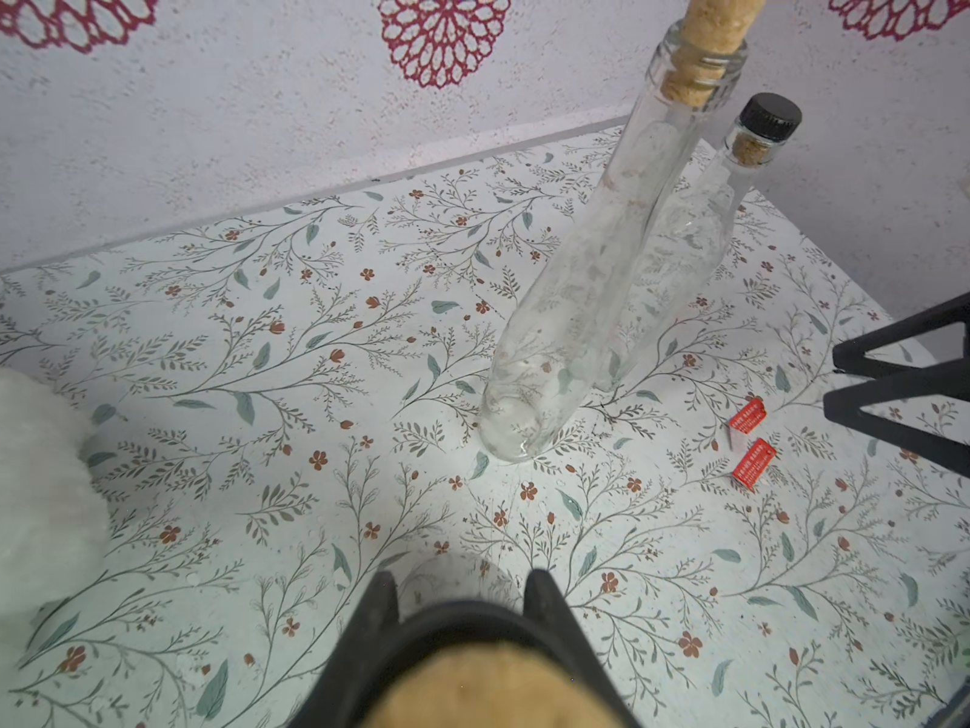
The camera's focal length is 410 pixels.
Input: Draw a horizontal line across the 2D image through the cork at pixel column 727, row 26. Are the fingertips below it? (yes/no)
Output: Yes.
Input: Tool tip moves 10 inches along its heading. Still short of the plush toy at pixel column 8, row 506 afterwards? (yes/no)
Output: No.
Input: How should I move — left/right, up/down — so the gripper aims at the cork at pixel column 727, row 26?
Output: Right 3.0 inches and up 4.6 inches.
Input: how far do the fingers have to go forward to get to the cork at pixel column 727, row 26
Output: 3.4 inches.
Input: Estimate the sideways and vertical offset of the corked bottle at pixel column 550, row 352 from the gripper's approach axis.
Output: Right 2.0 inches and down 0.8 inches.
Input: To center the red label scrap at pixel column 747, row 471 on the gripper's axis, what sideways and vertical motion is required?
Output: Right 10.9 inches and down 7.3 inches.
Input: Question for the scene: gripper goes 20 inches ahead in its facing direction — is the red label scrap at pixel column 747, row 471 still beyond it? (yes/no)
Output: No.
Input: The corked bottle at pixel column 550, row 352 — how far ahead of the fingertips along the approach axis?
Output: 6.4 inches.
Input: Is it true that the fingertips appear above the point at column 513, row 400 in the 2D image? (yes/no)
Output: No.
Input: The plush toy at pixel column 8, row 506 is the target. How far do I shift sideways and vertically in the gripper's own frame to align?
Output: Left 10.3 inches and down 3.4 inches.
